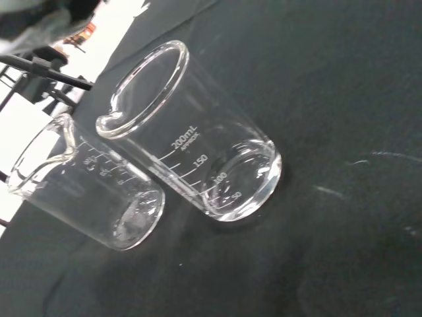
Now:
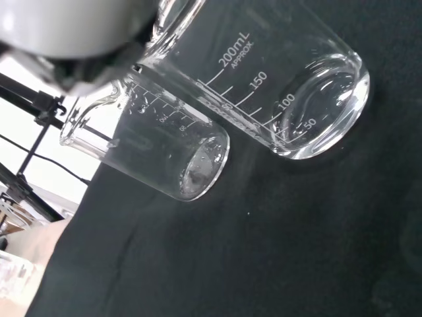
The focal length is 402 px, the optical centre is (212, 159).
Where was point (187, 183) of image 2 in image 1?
[121, 233]
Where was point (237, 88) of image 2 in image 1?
[183, 165]
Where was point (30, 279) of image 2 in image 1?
out of view
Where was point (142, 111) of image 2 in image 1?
[91, 169]
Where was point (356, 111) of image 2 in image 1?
[270, 187]
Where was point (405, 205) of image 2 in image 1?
[302, 265]
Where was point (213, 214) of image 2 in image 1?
[146, 263]
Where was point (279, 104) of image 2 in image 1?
[214, 179]
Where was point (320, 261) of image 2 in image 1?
[239, 308]
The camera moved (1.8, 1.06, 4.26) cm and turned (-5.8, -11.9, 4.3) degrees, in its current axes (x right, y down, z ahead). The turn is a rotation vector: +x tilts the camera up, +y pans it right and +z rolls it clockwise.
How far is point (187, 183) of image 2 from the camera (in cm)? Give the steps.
Same point in image 1: (121, 233)
Lens distortion: small
Without the rotation = (121, 233) rotated by (5.8, 11.9, -4.3) degrees = (211, 194)
Shift in x = 211 - 187 = 24 px
Pixels from centre = 211 - 212 = -1 px
Depth = (focal length * move right - pixels from centre * move ahead) / shift = (402 * 1.8 - (-1) * 4.26) / 24 = (723.6 - (-4.26)) / 24 = 727.86 / 24 = 30.3 cm
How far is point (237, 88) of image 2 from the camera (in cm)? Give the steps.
Same point in image 1: (183, 165)
Lens distortion: small
Without the rotation = (183, 165) rotated by (5.8, 11.9, -4.3) degrees = (266, 123)
Shift in y = 123 - 88 = 35 px
Pixels from centre = 123 - 159 = -36 px
Depth = (focal length * move down - pixels from centre * move ahead) / shift = (402 * 1.06 - (-36) * 4.26) / 35 = (426.12 - (-153.36)) / 35 = 579.48 / 35 = 16.6 cm
